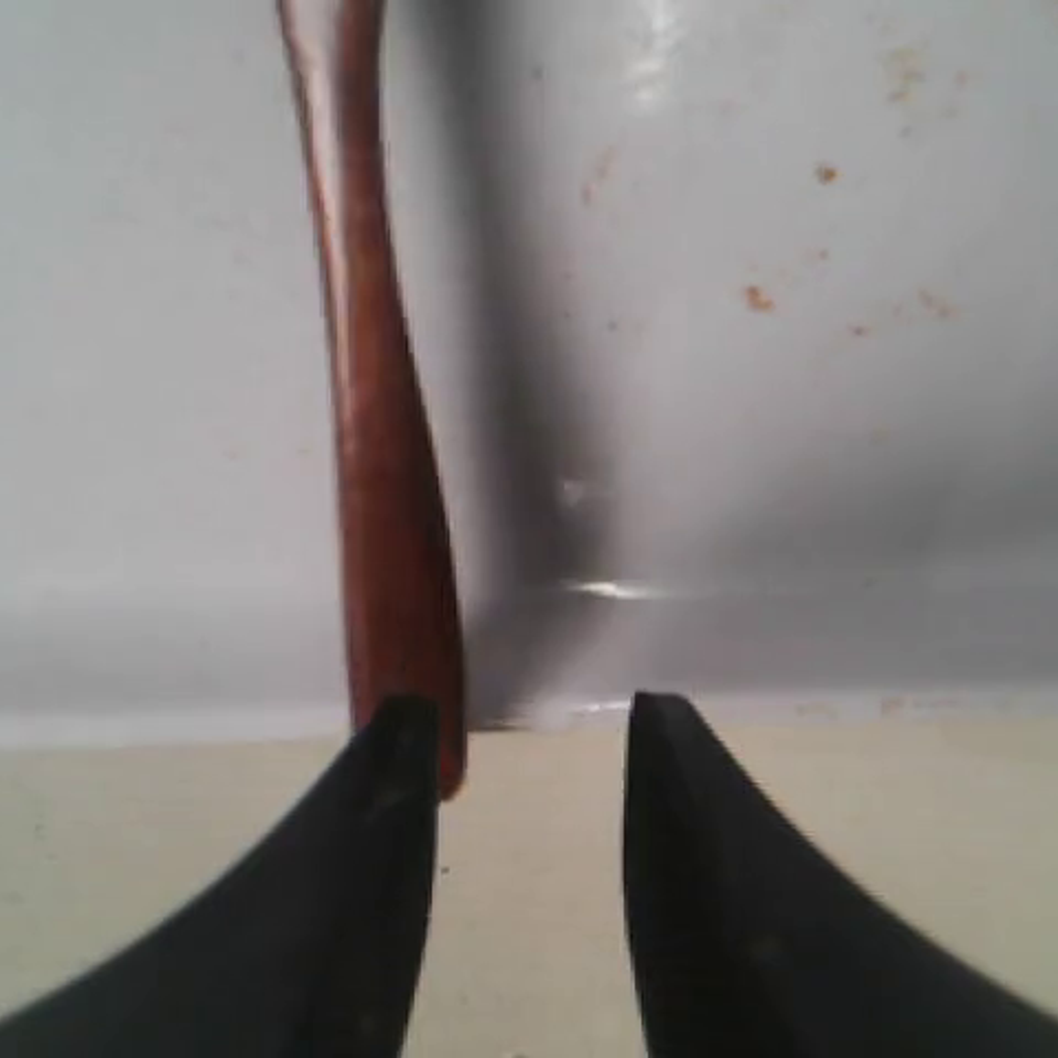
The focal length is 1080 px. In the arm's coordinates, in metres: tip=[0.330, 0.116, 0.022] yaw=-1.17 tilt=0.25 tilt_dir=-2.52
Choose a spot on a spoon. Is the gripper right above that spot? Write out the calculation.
Spoon: pixel (380, 483)
Going straight down, the gripper lands at: (525, 574)
Offset right in the image ≈ -0.018 m
Offset up in the image ≈ 0.030 m
Image right, in the arm's axes = (cos(yaw), sin(yaw)) = (cos(-1.17), sin(-1.17)) = (0.390, -0.921)
Image up, in the arm's axes = (-sin(yaw), cos(yaw)) = (0.921, 0.390)
Move = offset right · image right + offset up · image up = -0.018 · (0.390, -0.921) + 0.030 · (0.921, 0.390) = (0.021, 0.028) m
Goal = tip + move = (0.330, 0.116) + (0.021, 0.028) = (0.351, 0.144) m
Distance to move = √(0.021² + 0.028²) = 0.035 m
Lined up (within 0.02 m)? 0.035 ≥ 0.02, so no
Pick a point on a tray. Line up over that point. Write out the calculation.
Tray: pixel (834, 395)
Going straight down, the gripper lands at: (525, 574)
Offset right in the image ≈ 0.038 m
Offset up in the image ≈ 0.026 m
Image right, in the arm's axes = (cos(yaw), sin(yaw)) = (cos(-1.17), sin(-1.17)) = (0.390, -0.921)
Image up, in the arm's axes = (-sin(yaw), cos(yaw)) = (0.921, 0.390)
Move = offset right · image right + offset up · image up = 0.038 · (0.390, -0.921) + 0.026 · (0.921, 0.390) = (0.039, -0.025) m
Goal = tip + move = (0.330, 0.116) + (0.039, -0.025) = (0.369, 0.091) m
Distance to move = √(0.039² + (-0.025)²) = 0.046 m
Lined up before moving (within 0.02 m)? 0.046 ≥ 0.02, so no
